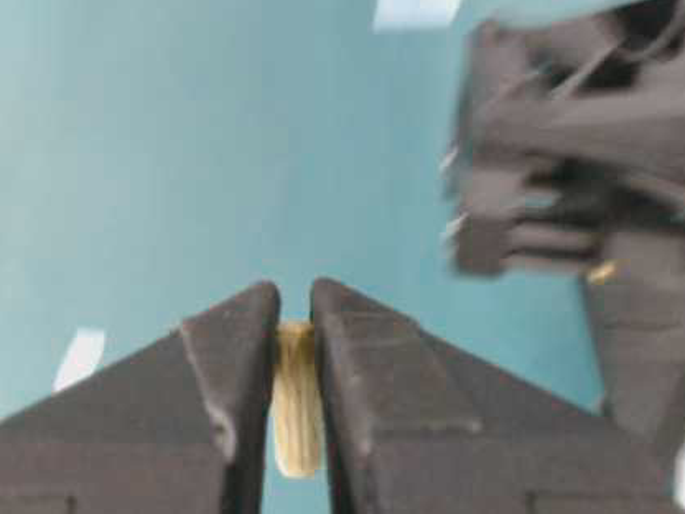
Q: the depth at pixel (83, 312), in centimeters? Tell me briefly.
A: The estimated depth of pixel (83, 312) from the camera is 33.9 cm.
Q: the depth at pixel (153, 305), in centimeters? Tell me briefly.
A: The estimated depth of pixel (153, 305) from the camera is 33.8 cm.
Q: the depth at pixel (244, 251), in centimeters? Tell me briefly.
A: The estimated depth of pixel (244, 251) from the camera is 34.1 cm.
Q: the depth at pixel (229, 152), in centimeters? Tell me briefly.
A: The estimated depth of pixel (229, 152) from the camera is 35.3 cm.
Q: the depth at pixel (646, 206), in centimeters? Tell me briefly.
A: The estimated depth of pixel (646, 206) from the camera is 21.1 cm.
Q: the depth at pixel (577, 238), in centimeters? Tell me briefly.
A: The estimated depth of pixel (577, 238) from the camera is 21.4 cm.
